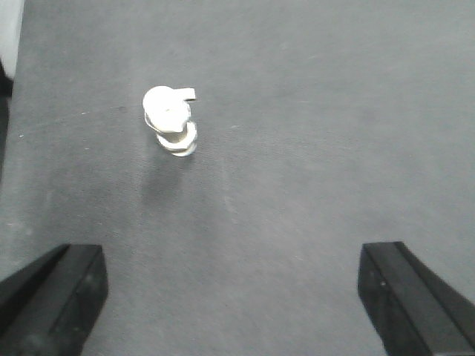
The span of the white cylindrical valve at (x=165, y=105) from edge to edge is 4.2 centimeters.
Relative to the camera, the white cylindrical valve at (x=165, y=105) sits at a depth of 32.6 centimeters.
